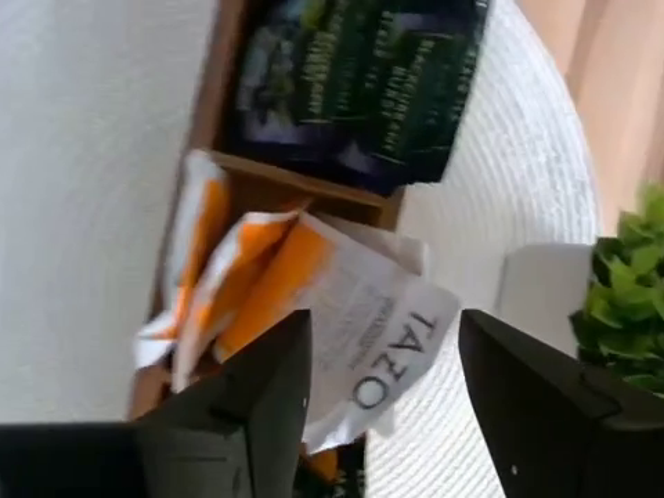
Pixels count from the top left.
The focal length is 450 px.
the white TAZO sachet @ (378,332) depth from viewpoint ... 14cm
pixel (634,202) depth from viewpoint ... 24cm
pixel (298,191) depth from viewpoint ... 16cm
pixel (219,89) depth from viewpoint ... 15cm
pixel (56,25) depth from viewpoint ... 18cm
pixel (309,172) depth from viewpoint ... 15cm
